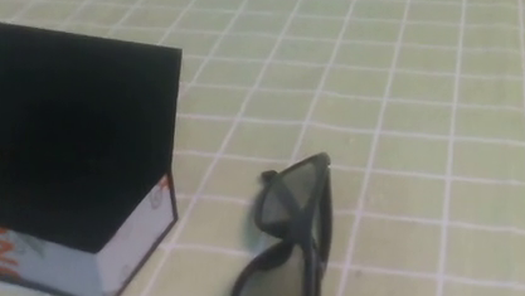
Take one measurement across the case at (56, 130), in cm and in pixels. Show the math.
Real size ≈ 13.6 cm
Opposite edges: (53, 293), (58, 32)
Size in the image = √((58 - 53)² + (293 - 32)²) = 261 px
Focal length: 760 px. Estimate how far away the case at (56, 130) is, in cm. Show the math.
Depth = focal length × real size / size in the image = 760 × 13.6 / 261 = 39.6 cm
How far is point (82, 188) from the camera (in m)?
0.406
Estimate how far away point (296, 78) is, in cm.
57.7
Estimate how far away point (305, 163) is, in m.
0.453
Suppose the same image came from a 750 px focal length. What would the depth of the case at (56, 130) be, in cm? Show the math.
Depth = focal length × real size / size in the image = 750 × 13.6 / 261 = 39.1 cm
